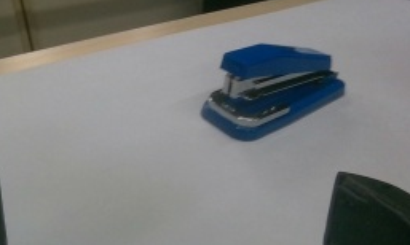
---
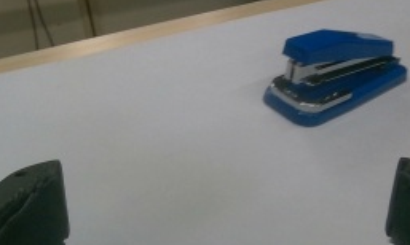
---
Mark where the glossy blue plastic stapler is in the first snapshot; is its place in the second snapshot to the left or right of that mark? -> right
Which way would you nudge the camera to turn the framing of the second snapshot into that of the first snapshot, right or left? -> right
